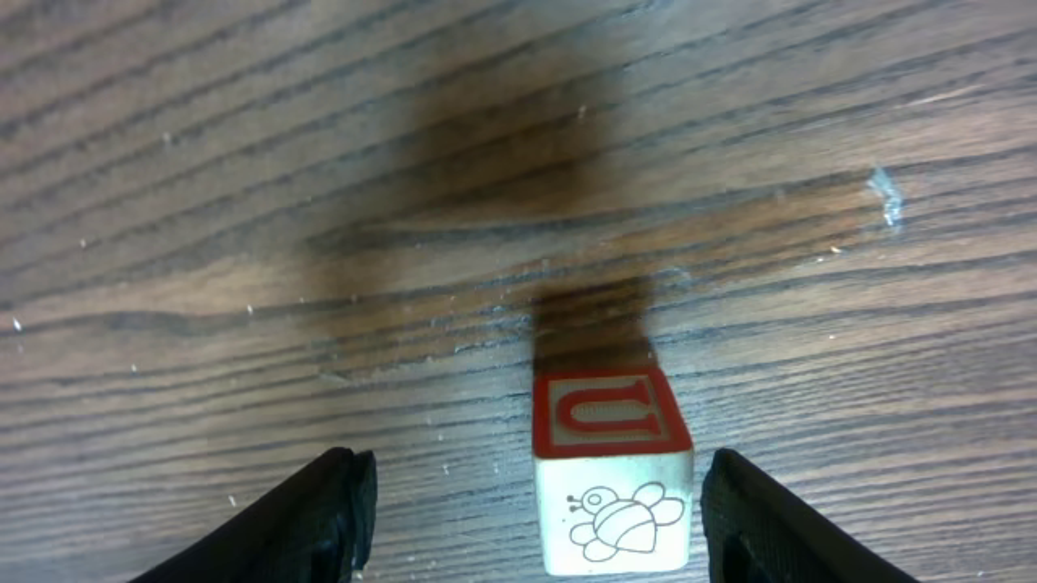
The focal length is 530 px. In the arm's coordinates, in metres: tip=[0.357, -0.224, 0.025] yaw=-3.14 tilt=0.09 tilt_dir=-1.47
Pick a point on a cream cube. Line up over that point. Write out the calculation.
Cream cube: pixel (610, 431)
Spot straight below the gripper: (516, 434)
Error right in the image ≈ 0.018 m
Error up in the image ≈ 0.004 m
Image right, in the arm's axes = (cos(yaw), sin(yaw)) = (cos(-3.14), sin(-3.14)) = (-1.000, -0.002)
Image up, in the arm's axes = (-sin(yaw), cos(yaw)) = (0.002, -1.000)
Move = error right * image right + error up * image up = 0.018 * (-1.000, -0.002) + 0.004 * (0.002, -1.000) = (-0.018, -0.004) m
Target = tip + move = (0.357, -0.224) + (-0.018, -0.004) = (0.339, -0.228) m
Length of the move = sqrt((-0.018)^2 + (-0.004)^2) = 0.018 m
Already lined up (within 0.02 m)? 0.018 < 0.02, so yes
